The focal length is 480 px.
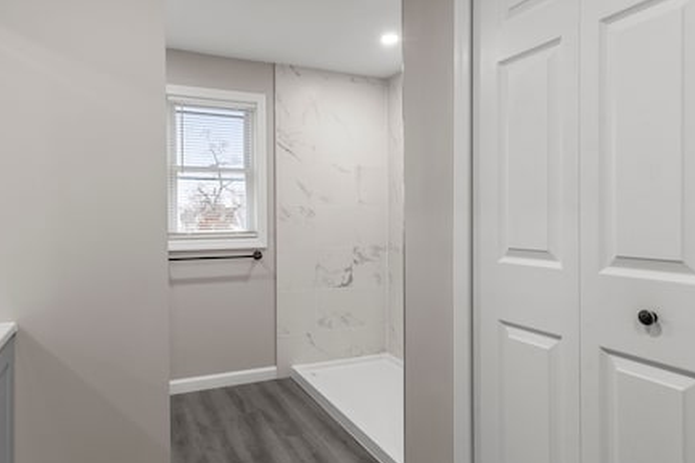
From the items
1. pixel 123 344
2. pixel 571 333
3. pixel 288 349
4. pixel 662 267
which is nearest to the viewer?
pixel 662 267

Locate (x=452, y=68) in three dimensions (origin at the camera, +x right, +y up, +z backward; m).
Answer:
(0.40, 0.62, -1.82)

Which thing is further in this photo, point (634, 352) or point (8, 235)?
point (8, 235)

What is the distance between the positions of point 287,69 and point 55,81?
234 centimetres

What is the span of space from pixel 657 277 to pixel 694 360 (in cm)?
20

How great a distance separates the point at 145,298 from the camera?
1749mm

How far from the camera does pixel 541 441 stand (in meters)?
1.55

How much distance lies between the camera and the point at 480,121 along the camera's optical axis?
1742mm

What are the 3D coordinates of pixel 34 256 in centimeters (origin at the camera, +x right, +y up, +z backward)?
(-105, -8, -157)

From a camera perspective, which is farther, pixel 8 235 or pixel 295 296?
pixel 295 296

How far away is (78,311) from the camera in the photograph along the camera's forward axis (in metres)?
1.64

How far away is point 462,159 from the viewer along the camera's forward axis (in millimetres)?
1776

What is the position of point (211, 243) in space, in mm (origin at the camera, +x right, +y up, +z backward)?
(-1022, -86, -3549)

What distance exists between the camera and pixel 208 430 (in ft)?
9.43

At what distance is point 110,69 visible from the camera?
1.65 m

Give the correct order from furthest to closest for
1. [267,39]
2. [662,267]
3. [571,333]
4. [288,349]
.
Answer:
[288,349] > [267,39] > [571,333] > [662,267]

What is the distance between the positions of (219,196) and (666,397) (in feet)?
10.1

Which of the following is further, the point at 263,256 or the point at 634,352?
the point at 263,256

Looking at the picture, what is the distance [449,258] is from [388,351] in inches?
97.5

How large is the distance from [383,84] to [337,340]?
222 cm

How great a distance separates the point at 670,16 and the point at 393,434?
2.35 meters

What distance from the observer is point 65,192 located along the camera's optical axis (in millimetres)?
1611

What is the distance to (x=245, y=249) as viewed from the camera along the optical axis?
3634 millimetres
